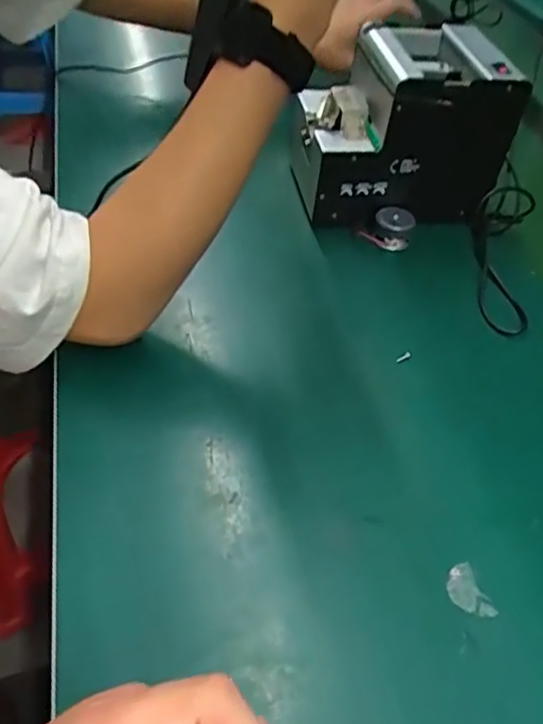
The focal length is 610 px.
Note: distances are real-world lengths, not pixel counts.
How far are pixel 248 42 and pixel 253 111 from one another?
0.04 metres

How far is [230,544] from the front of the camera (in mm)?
373

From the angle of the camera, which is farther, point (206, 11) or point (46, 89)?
point (46, 89)

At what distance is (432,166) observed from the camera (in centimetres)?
56.7

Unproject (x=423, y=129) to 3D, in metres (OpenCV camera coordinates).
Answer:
(0.134, -0.204, 0.536)

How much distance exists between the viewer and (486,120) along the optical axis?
543mm

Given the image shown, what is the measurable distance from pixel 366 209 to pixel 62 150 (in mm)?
592

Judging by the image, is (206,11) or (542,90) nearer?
(206,11)

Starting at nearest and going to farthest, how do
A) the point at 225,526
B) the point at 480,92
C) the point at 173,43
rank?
the point at 225,526
the point at 480,92
the point at 173,43

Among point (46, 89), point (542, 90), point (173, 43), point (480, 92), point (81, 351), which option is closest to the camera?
point (81, 351)

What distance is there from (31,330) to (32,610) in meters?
0.77

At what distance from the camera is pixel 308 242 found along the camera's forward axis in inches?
23.36

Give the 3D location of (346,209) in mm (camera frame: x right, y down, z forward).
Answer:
(72, -147, 587)

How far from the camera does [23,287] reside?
15.05 inches

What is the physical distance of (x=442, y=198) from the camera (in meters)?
0.59

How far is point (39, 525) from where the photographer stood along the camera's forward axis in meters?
1.19

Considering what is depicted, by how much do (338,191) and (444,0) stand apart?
0.91 metres

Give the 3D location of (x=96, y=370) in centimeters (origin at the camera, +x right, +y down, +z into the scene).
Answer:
(-13.8, 0.7, 48.1)

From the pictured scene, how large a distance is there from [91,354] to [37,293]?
91mm

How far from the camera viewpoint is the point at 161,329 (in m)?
0.47

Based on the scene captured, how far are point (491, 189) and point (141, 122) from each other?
0.55 metres

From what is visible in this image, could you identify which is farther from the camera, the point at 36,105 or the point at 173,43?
the point at 36,105

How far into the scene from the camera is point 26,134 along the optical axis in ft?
6.14
